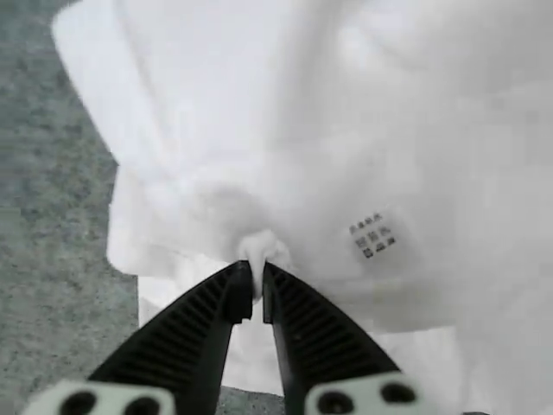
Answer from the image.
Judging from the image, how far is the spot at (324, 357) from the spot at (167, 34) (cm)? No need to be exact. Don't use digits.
ten centimetres
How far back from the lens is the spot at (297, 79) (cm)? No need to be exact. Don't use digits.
twelve centimetres
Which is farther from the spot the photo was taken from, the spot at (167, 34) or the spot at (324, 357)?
the spot at (167, 34)
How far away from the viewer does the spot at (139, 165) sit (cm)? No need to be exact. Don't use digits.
thirteen centimetres
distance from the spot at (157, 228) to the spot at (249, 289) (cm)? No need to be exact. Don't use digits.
four centimetres
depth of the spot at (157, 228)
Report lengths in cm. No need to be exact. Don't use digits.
thirteen centimetres
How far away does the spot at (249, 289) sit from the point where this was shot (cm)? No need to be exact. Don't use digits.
twelve centimetres
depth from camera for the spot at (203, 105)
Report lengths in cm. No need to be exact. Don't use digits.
twelve centimetres
